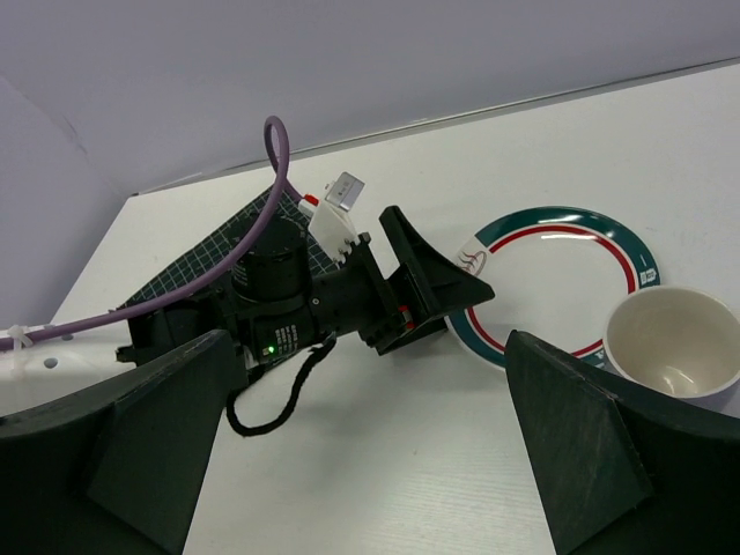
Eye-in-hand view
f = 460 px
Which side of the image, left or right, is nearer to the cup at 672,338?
right
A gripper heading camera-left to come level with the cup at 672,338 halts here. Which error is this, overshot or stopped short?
overshot
